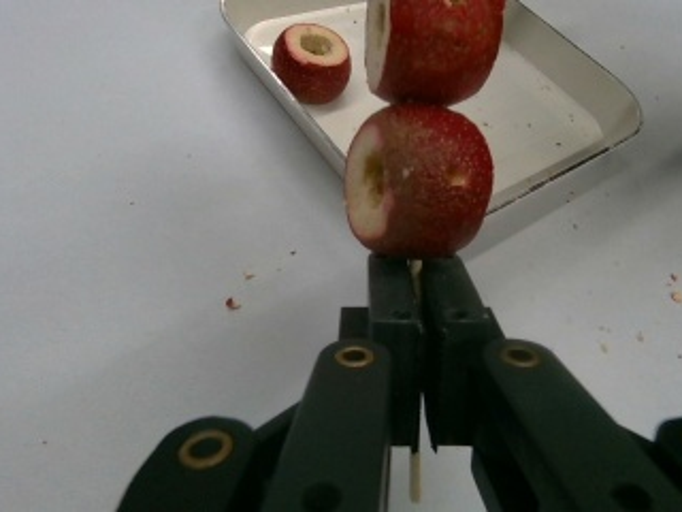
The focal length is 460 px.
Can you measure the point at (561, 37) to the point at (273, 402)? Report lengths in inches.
The distance from the point at (561, 37) to the point at (273, 402) is 8.5 in.
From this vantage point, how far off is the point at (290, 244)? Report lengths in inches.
The point at (290, 244) is at a depth of 6.0 in.
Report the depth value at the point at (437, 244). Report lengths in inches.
The range from the camera to the point at (437, 244) is 3.3 in.
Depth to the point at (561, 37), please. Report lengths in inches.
Judging by eye, the point at (561, 37) is 8.7 in from the camera.
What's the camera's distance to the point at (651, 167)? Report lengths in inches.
Relative to the camera, the point at (651, 167) sits at a depth of 8.2 in.
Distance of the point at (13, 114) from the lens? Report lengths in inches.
In camera coordinates, the point at (13, 114) has a depth of 6.4 in.
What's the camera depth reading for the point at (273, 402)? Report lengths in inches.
The point at (273, 402) is at a depth of 4.9 in.
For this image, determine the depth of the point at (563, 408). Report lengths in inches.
The scene depth at the point at (563, 408) is 2.2 in.
